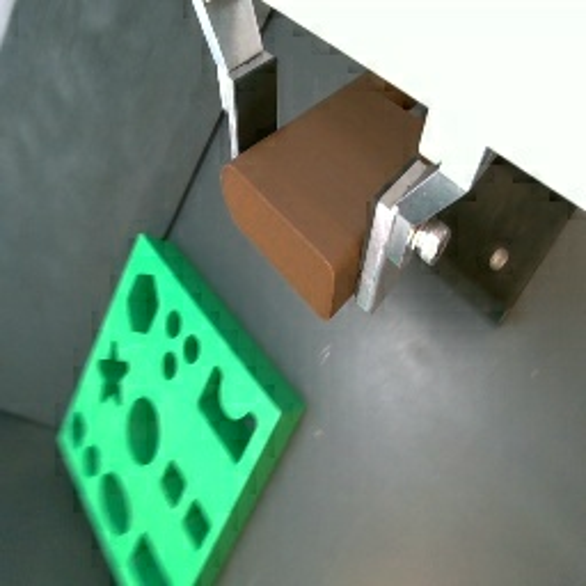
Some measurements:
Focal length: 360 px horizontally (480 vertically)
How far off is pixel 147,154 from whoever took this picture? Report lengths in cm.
about 41.0 cm

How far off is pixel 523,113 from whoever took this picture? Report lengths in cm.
about 6.1 cm

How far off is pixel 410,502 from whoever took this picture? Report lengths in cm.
about 28.9 cm

